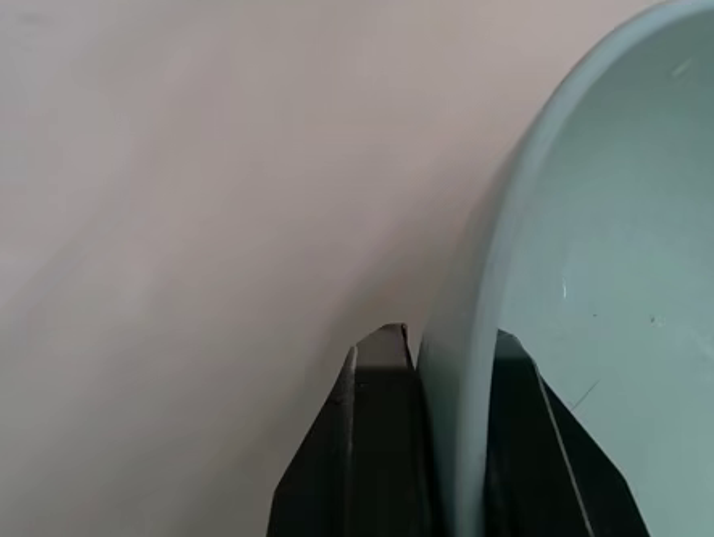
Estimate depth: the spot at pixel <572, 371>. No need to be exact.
approx. 12 cm
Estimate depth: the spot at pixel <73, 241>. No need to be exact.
approx. 17 cm
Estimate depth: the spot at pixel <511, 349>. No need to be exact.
approx. 7 cm
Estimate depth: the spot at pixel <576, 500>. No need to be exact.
approx. 6 cm
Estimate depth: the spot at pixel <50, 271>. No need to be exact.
approx. 16 cm
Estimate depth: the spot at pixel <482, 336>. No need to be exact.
approx. 6 cm
